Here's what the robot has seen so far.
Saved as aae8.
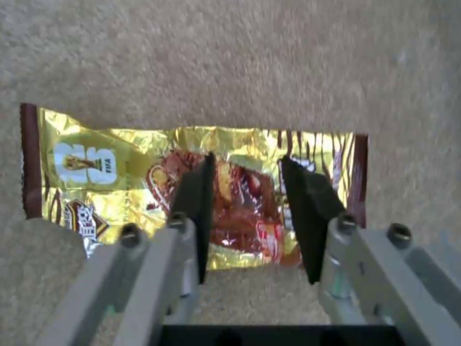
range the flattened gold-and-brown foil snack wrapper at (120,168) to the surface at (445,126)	0.258 m
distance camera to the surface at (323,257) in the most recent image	0.093 m
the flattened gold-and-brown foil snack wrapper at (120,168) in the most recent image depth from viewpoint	0.141 m
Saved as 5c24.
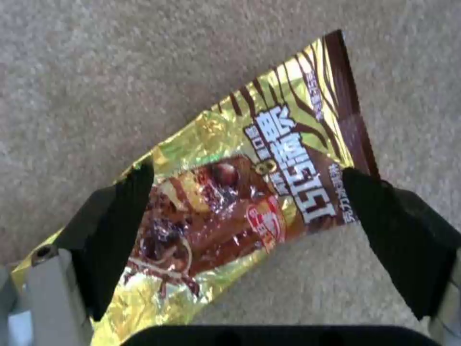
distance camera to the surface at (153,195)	0.130 m
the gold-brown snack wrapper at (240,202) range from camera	0.135 m
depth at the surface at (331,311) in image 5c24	0.152 m
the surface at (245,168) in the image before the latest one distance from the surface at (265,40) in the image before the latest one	0.082 m
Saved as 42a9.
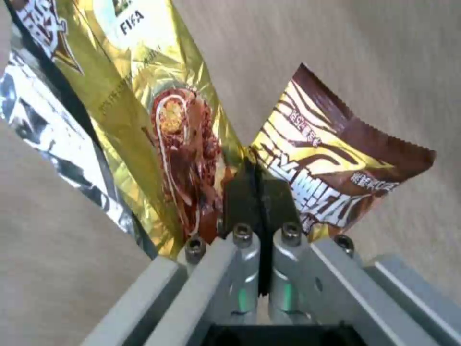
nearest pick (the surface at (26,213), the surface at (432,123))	the surface at (26,213)
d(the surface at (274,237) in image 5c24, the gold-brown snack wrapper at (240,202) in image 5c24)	0.025 m
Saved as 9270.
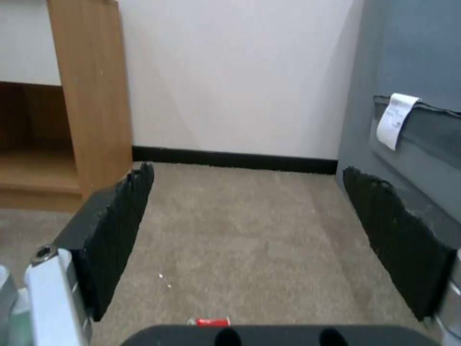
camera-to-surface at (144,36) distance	0.818 m
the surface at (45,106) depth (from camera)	0.877 m
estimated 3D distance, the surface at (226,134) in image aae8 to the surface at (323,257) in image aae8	0.090 m
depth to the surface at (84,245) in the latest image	0.068 m
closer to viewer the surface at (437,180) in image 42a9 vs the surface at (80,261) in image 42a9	the surface at (80,261) in image 42a9
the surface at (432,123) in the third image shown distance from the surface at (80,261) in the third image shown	0.337 m
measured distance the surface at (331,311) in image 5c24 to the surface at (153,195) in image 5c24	0.125 m
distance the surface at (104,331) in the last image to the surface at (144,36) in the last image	0.704 m
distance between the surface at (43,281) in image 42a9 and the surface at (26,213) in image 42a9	0.044 m
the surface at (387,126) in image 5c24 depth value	0.152 m
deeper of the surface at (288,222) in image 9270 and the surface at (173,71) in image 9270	the surface at (173,71) in image 9270
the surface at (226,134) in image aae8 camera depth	0.160 m
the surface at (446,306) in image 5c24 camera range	0.073 m
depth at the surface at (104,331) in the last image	0.417 m
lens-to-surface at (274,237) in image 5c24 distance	0.136 m
